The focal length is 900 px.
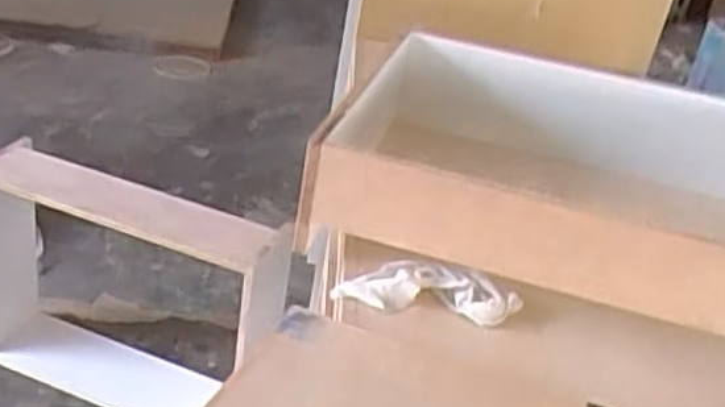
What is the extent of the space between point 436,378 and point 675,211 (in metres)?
0.58

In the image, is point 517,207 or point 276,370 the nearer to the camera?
point 276,370

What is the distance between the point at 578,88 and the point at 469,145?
0.19m

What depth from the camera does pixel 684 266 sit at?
964 millimetres

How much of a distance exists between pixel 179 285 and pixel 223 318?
0.625 feet

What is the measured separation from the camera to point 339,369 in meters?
0.89

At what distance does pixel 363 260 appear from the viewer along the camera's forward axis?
42.39 inches

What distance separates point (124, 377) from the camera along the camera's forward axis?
201.2 cm

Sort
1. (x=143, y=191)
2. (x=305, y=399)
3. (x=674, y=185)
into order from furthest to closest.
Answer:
1. (x=143, y=191)
2. (x=674, y=185)
3. (x=305, y=399)

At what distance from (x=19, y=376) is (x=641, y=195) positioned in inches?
54.64

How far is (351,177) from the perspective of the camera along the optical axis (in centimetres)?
103.1

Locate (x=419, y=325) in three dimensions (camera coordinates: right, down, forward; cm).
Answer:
(6.3, 13.6, 100.1)

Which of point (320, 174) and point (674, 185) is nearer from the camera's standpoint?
point (320, 174)

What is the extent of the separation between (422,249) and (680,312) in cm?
28.1

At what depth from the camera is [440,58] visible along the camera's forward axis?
1380 millimetres

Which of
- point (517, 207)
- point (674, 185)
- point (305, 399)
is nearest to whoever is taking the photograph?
point (305, 399)

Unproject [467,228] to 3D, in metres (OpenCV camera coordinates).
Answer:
(0.115, 0.028, 1.018)

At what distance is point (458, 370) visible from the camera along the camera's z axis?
3.072 ft

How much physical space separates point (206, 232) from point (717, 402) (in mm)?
1018

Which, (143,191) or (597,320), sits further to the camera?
(143,191)

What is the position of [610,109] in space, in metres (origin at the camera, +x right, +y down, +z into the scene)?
(0.354, -0.133, 1.348)

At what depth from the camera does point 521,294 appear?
3.374 feet

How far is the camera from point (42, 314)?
2102 mm
